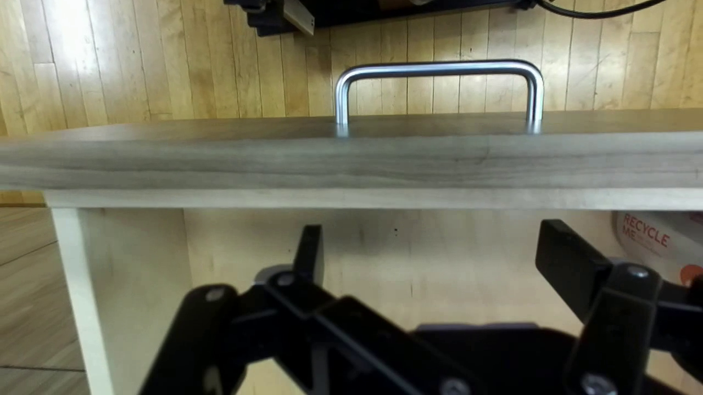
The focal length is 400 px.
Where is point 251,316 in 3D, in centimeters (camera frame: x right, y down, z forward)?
(-2.8, 3.3, 11.2)

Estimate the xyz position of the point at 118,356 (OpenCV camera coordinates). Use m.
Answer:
(-0.131, 0.088, 0.224)

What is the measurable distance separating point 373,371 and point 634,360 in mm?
50

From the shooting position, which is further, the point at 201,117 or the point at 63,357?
the point at 201,117

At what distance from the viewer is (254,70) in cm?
92.8

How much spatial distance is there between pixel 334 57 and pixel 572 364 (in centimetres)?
90.0

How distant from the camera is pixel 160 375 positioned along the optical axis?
0.271 feet

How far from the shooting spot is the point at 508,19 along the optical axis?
0.84m

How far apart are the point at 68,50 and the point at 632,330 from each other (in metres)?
1.22

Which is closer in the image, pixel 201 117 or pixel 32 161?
pixel 32 161

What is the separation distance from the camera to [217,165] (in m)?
0.14

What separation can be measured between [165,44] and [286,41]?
290mm

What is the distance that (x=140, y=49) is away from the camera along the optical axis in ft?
3.12

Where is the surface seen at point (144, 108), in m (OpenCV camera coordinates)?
(-0.510, -0.217, 0.978)

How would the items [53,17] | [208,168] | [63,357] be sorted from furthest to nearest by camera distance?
1. [53,17]
2. [63,357]
3. [208,168]

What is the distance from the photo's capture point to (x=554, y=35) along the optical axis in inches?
33.08

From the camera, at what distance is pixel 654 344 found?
117 millimetres

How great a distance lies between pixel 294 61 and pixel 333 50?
0.09 m

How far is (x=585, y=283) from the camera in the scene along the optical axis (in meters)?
0.13

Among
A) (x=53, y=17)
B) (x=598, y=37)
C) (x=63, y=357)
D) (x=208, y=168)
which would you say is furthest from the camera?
(x=53, y=17)

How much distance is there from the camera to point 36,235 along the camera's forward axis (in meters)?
0.76

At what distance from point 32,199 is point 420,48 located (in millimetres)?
1048

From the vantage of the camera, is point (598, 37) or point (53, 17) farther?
point (53, 17)
